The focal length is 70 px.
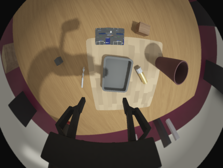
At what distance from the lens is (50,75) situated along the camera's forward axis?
0.238 m

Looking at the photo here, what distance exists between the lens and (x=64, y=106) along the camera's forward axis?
31.5 cm

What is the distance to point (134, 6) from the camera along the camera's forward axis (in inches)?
5.29

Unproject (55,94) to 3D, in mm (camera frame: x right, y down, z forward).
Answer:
(-268, 49, 281)

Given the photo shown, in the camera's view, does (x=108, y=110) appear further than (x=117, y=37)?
Yes

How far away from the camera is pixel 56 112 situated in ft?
1.135

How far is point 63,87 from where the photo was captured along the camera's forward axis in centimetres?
26.5

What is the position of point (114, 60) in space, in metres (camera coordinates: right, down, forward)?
(0.008, -0.071, 0.220)

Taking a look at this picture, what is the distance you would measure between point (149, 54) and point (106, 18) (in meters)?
0.178

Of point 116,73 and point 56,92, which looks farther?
point 56,92

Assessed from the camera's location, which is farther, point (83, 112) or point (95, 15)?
point (83, 112)

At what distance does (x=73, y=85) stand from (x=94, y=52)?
14.8cm

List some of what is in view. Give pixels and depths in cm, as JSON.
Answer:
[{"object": "card", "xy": [109, 36], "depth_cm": 18.7}, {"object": "block", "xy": [58, 61], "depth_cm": 19.4}, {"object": "battery", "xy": [141, 75], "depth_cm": 22.7}, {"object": "cup", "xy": [171, 68], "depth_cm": 14.0}, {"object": "tray", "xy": [116, 73], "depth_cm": 24.1}]

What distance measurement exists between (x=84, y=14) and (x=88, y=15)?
0.042 ft

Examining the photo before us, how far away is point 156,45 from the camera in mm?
196

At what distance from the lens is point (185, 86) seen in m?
0.280

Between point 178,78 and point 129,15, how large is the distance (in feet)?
0.789

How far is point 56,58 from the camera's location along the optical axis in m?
0.190
